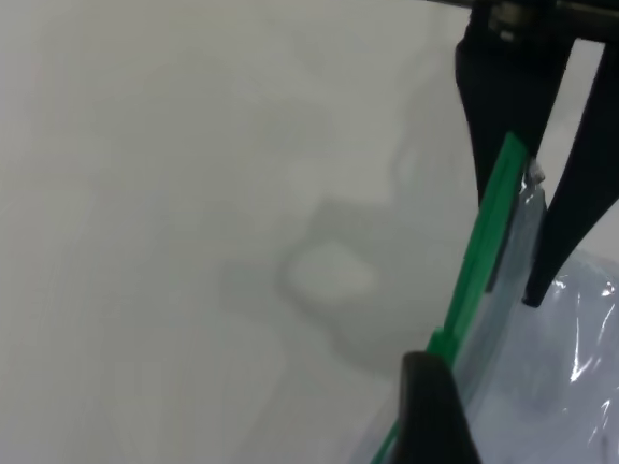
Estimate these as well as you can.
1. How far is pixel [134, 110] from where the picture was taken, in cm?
Around 36.5 cm
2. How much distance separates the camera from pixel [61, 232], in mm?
Around 340 mm
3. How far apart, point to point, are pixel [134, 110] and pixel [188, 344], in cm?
Around 13.8 cm
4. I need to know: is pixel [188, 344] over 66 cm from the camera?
No
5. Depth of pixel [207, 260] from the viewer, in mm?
Around 325 mm
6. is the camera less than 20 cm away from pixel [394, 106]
No
